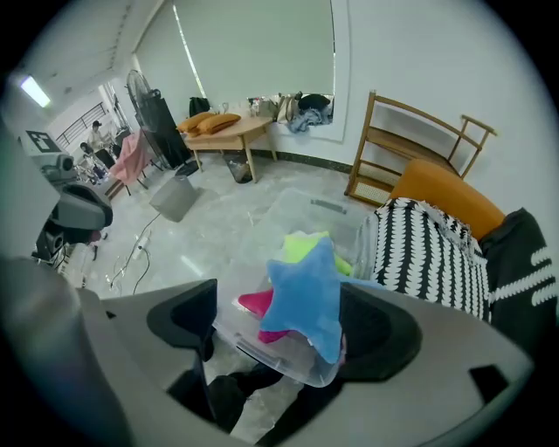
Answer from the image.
Q1. If you measured from the camera, would the spot at (237, 108) or the spot at (341, 190) be closer?
A1. the spot at (341, 190)

Q2. Which is more close to camera, the spot at (240, 167) or the spot at (399, 243)?
A2. the spot at (399, 243)

Q3. In three-dimensional space, how far apart are the spot at (245, 308) and the spot at (237, 108)?
A3. about 1.80 meters

Q4. From where the camera stands, is the spot at (206, 202) or the spot at (178, 157) closer?
A4. the spot at (206, 202)

Q5. Depth estimate for the spot at (245, 308), please.
A5. about 0.48 meters

